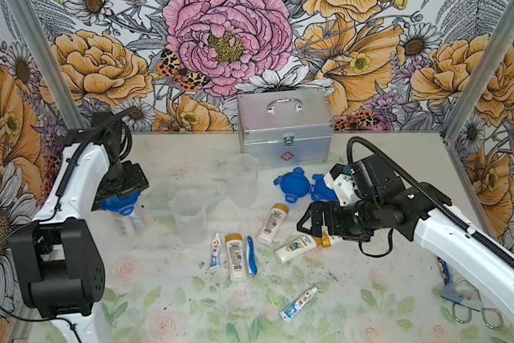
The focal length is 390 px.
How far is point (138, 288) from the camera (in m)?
0.917
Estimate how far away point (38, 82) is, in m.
1.039
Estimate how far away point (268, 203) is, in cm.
107.6
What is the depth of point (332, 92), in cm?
115.8
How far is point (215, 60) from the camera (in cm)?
107.4
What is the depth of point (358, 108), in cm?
121.1
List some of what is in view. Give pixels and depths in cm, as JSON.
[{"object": "toothpaste tube front", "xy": [290, 310], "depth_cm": 87.1}]
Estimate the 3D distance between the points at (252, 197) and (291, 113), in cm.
26.1
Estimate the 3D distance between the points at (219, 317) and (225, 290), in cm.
6.4
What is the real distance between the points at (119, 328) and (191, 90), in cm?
66.5
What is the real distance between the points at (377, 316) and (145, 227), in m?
0.609
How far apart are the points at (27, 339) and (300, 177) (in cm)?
77.5
